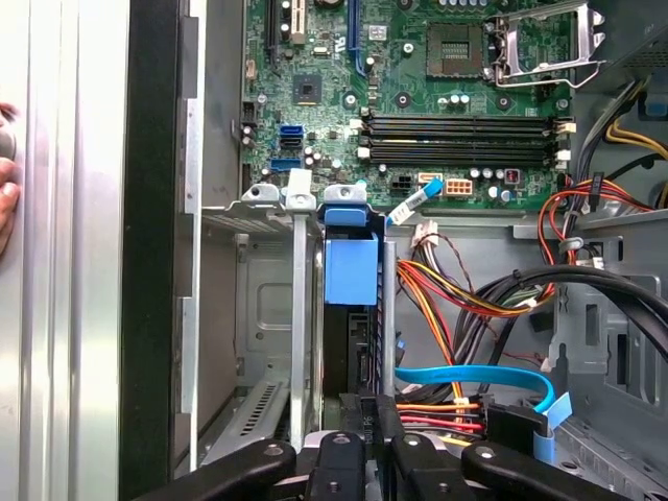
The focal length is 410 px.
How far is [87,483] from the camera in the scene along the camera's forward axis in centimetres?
32.9

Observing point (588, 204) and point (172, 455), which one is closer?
point (172, 455)

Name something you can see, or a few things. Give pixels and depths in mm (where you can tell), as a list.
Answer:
- disk (350, 334): 171 mm
- blue flat cable (470, 379)

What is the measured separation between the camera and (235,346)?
317 millimetres

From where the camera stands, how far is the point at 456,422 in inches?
6.51

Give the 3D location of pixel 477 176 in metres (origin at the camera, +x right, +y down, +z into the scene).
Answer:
(0.106, -0.058, 0.304)

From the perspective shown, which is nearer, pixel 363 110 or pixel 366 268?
pixel 366 268

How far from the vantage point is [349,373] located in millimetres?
171

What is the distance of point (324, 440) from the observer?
112mm

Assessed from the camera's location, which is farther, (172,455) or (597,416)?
(597,416)

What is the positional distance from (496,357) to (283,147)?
0.225m

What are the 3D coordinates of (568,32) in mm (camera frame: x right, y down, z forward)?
(174, -166, 304)

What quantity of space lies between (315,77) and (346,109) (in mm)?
33

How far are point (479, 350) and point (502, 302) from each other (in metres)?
0.064

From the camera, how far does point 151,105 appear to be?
153 millimetres

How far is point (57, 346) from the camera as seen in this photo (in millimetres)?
330

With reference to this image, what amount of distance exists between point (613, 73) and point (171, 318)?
324 mm

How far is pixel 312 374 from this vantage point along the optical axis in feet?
0.570
